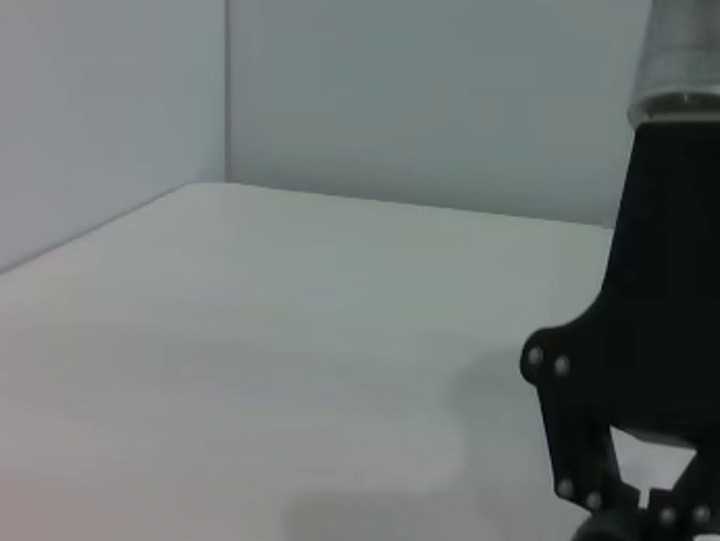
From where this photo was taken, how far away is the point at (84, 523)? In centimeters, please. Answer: 47.0 centimeters
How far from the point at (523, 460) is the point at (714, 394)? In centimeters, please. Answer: 18.5 centimeters
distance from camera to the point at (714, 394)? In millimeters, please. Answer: 348 millimeters
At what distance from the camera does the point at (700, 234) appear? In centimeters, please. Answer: 36.1 centimeters
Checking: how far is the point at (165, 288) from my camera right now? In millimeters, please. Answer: 712 millimeters
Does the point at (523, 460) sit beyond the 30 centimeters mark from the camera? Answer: yes
